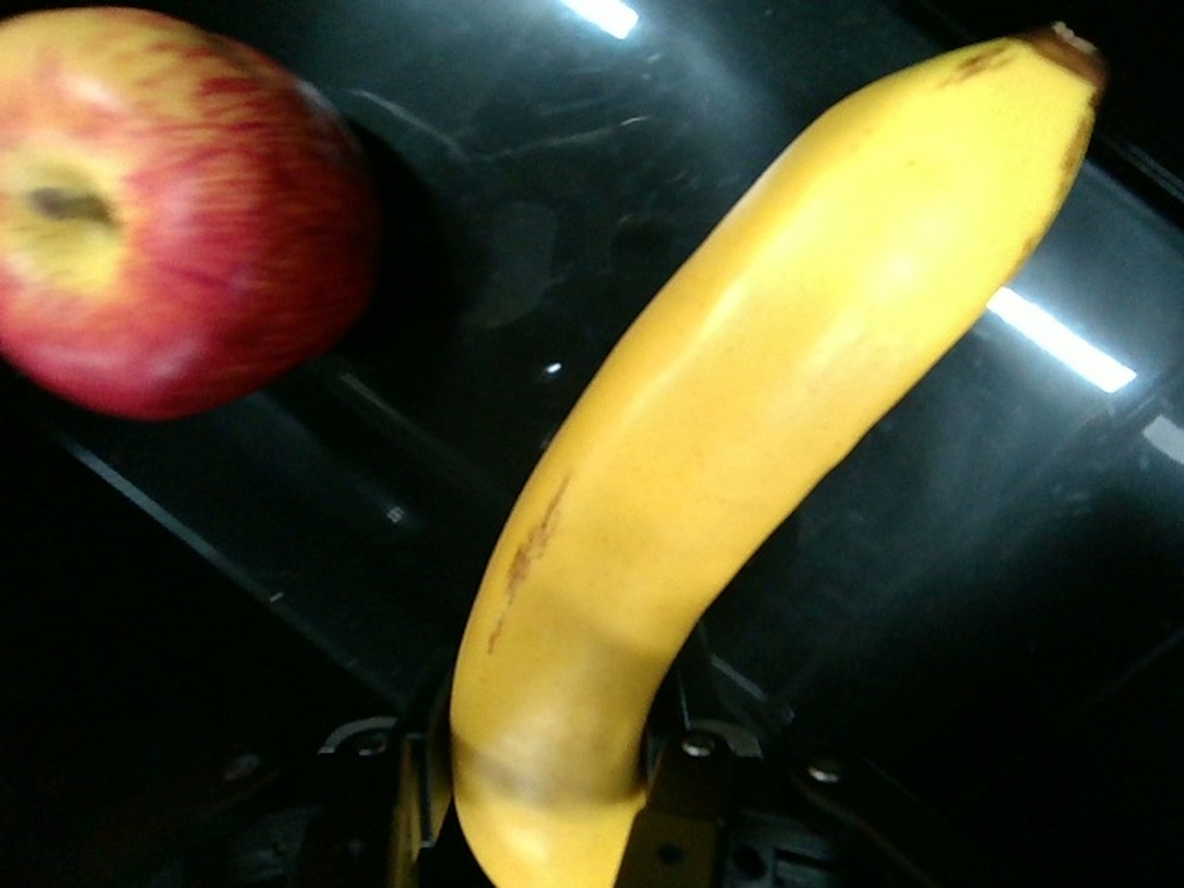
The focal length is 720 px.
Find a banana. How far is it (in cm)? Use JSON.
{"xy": [877, 235], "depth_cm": 9.8}
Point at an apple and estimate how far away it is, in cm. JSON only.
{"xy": [191, 208], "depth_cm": 11.5}
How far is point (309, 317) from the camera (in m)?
0.132
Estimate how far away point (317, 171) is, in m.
0.130
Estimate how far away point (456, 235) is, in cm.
17.1
